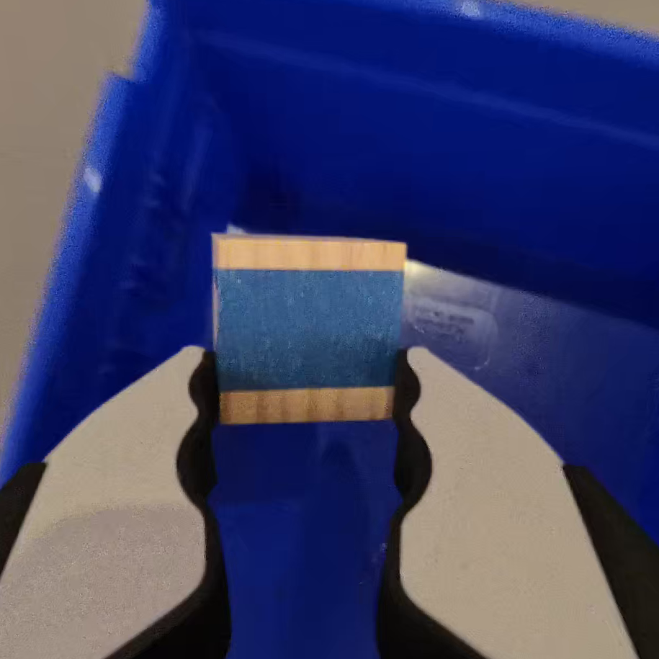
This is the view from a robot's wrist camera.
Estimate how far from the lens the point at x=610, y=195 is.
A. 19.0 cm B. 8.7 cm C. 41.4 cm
A
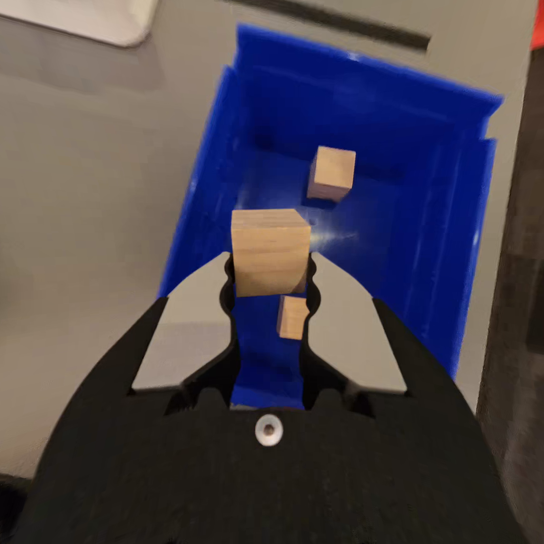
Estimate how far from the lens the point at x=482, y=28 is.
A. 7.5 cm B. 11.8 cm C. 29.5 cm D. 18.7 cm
C
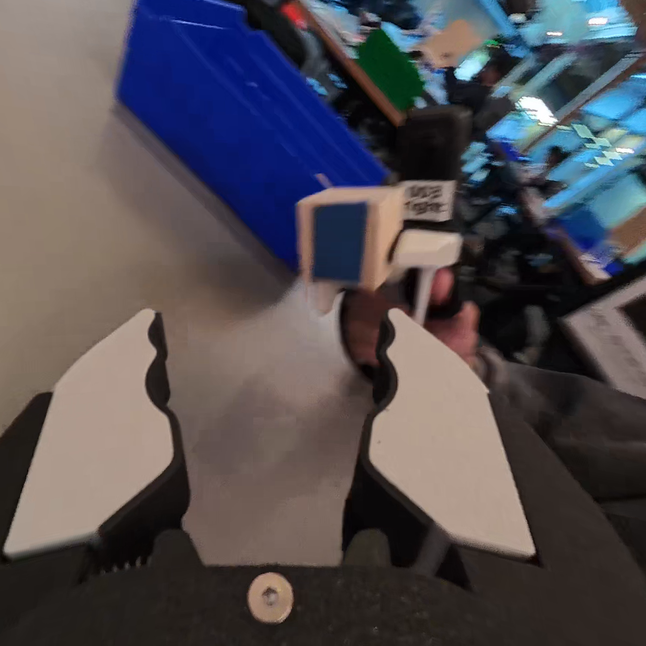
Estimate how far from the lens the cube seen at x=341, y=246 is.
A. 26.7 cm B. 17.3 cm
B
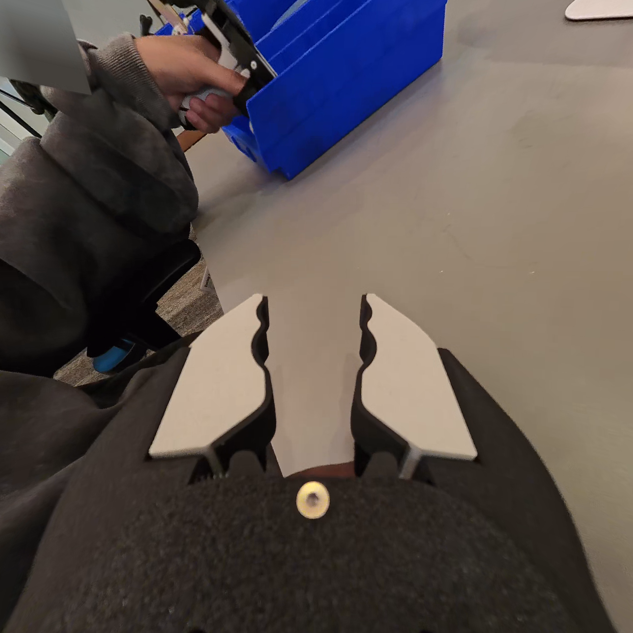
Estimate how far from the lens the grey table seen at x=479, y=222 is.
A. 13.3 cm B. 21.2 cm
B
